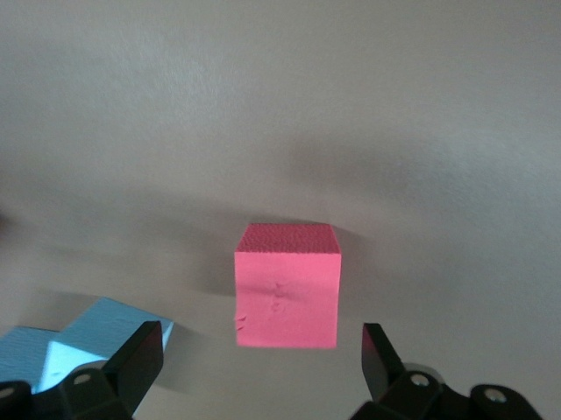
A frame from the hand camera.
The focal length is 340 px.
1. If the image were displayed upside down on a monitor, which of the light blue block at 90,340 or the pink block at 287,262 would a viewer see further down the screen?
The pink block.
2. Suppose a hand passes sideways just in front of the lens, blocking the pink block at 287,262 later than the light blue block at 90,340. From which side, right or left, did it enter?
Left.
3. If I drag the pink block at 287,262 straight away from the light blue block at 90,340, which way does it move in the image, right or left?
Right.
